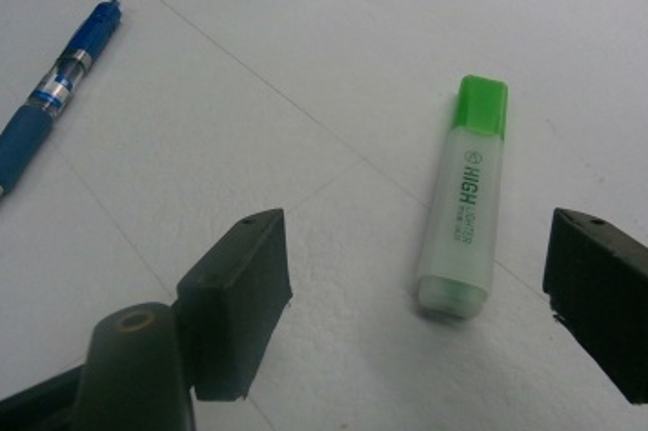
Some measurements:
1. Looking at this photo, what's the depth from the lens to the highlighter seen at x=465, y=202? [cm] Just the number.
14.8
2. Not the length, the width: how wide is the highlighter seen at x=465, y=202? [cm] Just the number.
2.4
